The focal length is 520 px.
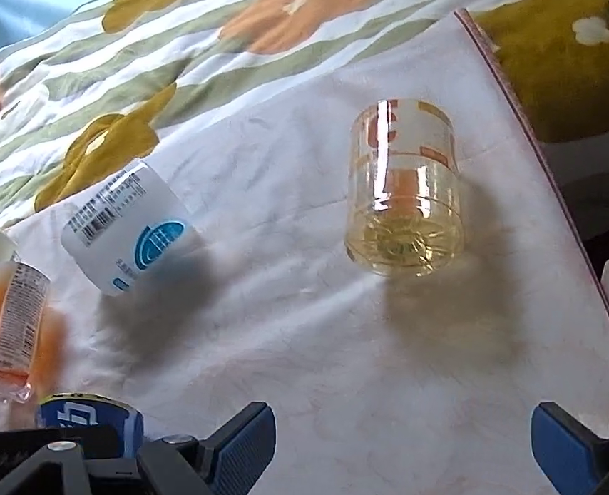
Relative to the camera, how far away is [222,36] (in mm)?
888

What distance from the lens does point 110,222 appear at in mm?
314

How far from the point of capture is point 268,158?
1.227 ft

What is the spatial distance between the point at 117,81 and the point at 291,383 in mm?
861

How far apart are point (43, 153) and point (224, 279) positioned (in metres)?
0.78

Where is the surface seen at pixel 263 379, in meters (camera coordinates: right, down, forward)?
(-0.023, 0.069, 0.278)

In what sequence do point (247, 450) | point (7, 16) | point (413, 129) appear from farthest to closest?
point (7, 16)
point (413, 129)
point (247, 450)

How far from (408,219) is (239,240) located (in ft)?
0.43

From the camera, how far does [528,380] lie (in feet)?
0.73

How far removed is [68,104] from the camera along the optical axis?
99.0 cm

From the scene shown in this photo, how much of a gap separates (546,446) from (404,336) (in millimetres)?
154

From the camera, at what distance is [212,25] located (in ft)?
3.05

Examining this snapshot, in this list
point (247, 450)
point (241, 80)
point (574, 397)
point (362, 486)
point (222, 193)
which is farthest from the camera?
point (241, 80)

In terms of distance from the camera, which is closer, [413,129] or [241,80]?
[413,129]

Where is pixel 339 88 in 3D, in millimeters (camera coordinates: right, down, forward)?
(24, -120, 391)

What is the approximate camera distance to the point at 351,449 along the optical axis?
0.785 ft

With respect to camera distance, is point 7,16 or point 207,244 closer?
point 207,244

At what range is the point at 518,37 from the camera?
52.0 centimetres

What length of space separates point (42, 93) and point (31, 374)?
0.94 meters

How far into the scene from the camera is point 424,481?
21.8 centimetres

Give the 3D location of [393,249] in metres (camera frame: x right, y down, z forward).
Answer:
(0.045, 0.001, 0.265)

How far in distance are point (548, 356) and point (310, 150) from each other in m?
0.21

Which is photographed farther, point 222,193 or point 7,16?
point 7,16
